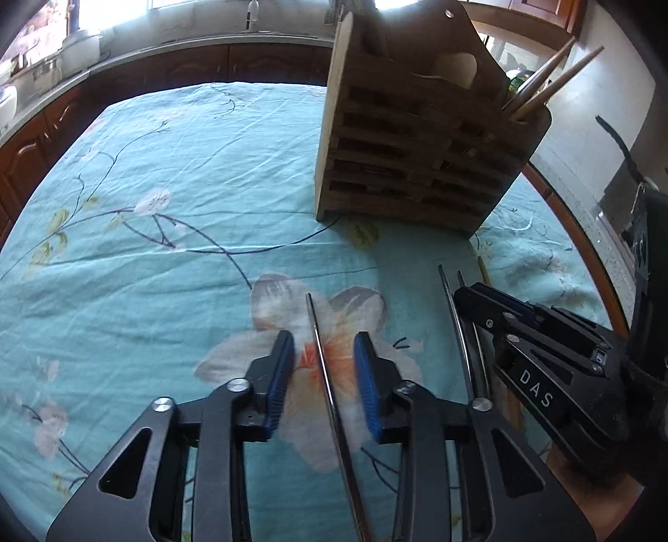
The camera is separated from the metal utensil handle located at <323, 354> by 12.5 cm.
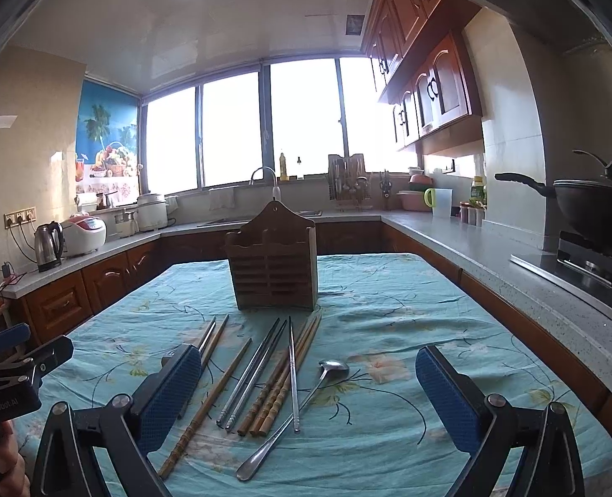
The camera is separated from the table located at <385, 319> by 36.5 cm.
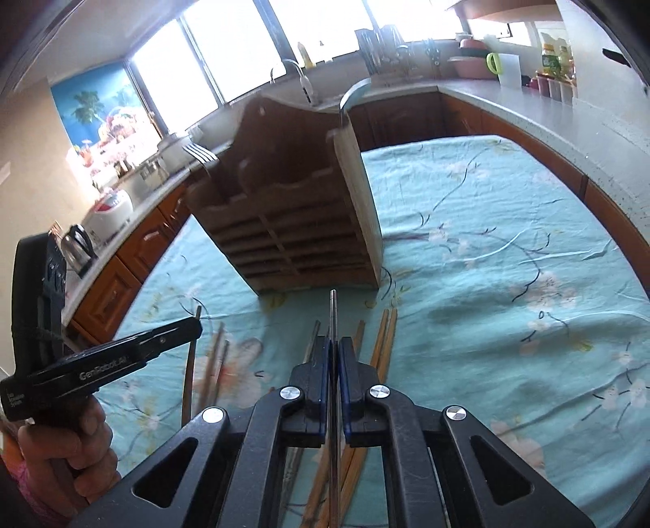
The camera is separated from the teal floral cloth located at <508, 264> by 18.3 cm.
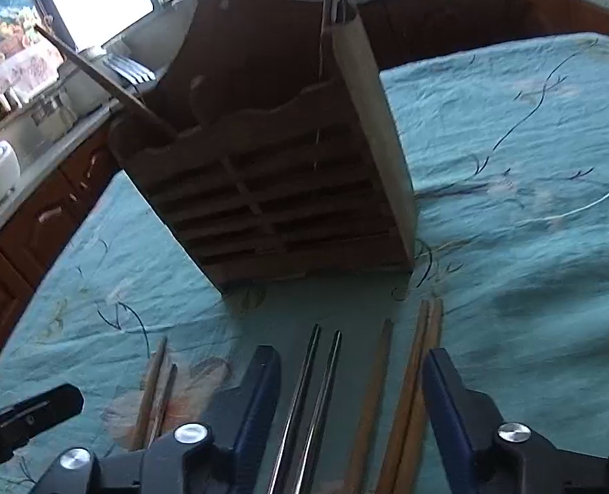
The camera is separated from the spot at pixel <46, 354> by 32.4 cm.
